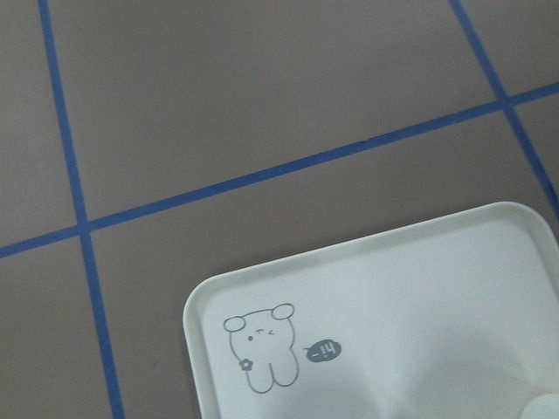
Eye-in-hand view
From where the picture was taken, pixel (x=217, y=103) is about 0.388 m away.
From pixel (x=108, y=275) to pixel (x=83, y=147) it is 0.126 m.
The real-world distance between pixel (x=217, y=103) and pixel (x=42, y=175) is approximately 0.179 m.
Pixel (x=316, y=264) lies at a distance from pixel (x=170, y=266) of about 0.127 m.
